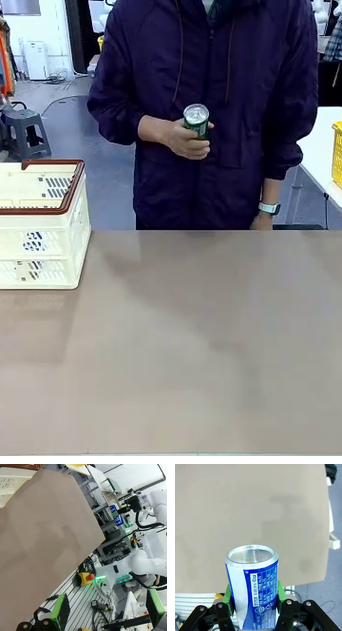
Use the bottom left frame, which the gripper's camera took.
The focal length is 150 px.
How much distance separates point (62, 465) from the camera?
1087mm

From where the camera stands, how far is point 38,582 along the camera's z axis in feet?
1.556

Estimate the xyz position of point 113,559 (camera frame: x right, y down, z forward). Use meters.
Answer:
(0.634, 0.256, 2.999)

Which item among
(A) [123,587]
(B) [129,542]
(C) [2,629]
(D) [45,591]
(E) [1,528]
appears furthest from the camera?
(A) [123,587]

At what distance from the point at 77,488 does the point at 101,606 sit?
881 millimetres

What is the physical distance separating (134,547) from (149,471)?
8.213 feet

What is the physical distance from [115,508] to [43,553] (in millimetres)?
506

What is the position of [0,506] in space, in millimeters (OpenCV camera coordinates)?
(-284, -141, 424)

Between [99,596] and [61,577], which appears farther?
[99,596]

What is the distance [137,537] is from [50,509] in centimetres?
262.0

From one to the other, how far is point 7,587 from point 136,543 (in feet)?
8.938

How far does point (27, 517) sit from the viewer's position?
54.1 cm

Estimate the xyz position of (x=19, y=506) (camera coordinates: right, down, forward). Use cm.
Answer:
(-25.5, -16.3, 52.0)

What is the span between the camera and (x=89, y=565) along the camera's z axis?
1041 millimetres

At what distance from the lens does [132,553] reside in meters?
0.948

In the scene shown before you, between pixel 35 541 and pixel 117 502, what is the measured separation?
256.3cm

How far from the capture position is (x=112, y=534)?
121.59 inches

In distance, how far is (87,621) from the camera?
0.793 meters

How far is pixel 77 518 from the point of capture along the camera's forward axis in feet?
2.915

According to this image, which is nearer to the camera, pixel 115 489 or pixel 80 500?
pixel 80 500

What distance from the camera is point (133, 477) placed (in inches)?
147.68

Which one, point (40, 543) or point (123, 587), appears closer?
point (40, 543)

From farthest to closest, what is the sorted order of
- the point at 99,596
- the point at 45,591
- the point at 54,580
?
the point at 99,596 → the point at 54,580 → the point at 45,591
